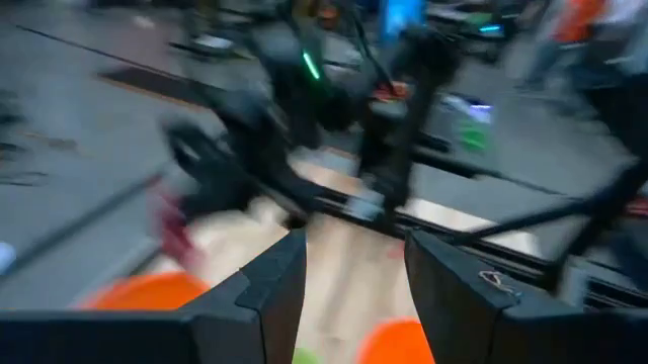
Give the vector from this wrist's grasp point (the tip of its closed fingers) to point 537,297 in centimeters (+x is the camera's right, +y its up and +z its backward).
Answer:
(3.0, -0.3, 4.7)

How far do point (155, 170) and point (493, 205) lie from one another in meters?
2.380

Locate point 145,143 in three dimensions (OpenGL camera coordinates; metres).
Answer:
(-1.369, 0.319, -2.457)

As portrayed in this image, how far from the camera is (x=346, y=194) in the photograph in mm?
840

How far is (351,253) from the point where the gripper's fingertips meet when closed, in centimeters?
58.9

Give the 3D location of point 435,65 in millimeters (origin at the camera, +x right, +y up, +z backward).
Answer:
(176, 195, -528)

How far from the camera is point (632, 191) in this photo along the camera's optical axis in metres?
0.505

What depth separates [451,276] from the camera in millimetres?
74

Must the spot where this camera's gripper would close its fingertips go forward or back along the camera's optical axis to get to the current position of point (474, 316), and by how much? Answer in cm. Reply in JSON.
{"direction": "back", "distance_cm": 4.4}

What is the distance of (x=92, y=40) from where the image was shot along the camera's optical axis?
398.5cm

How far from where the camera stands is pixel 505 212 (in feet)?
7.614

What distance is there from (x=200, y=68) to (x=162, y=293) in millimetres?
3956

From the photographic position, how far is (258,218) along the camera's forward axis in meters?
0.725

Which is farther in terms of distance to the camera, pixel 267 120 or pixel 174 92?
pixel 174 92

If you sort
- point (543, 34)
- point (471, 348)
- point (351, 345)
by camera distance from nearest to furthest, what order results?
point (471, 348) → point (351, 345) → point (543, 34)

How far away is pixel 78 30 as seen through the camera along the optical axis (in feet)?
13.675

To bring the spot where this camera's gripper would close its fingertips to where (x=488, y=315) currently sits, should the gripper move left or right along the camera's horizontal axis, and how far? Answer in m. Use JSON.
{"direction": "right", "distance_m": 0.020}

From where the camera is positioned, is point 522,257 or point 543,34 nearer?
point 522,257

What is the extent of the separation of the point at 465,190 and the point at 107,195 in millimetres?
2403

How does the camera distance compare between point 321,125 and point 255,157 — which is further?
point 321,125

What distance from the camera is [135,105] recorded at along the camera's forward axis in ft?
9.534

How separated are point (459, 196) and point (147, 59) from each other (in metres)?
3.721

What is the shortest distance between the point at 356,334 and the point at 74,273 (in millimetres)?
1542

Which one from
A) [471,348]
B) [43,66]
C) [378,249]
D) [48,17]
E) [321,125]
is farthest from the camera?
[48,17]

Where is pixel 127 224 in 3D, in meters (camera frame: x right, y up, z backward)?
(-1.082, -0.215, -1.762)

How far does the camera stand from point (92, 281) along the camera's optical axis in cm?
146.3

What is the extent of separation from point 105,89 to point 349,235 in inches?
131.50
